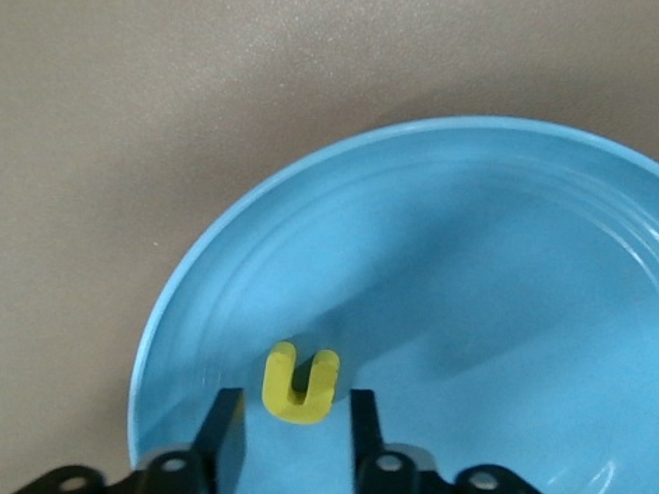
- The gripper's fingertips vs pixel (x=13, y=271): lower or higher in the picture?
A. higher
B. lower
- B. lower
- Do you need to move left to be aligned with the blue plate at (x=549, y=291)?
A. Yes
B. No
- B. No
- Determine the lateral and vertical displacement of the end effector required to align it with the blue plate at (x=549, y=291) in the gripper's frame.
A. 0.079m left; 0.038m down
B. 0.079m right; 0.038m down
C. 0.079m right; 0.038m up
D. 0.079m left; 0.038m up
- C. 0.079m right; 0.038m up
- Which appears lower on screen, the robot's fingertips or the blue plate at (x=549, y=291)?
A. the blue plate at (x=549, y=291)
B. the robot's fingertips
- B. the robot's fingertips
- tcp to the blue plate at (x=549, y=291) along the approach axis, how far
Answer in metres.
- 0.008m
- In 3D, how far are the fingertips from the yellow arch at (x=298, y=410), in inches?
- 0.3in
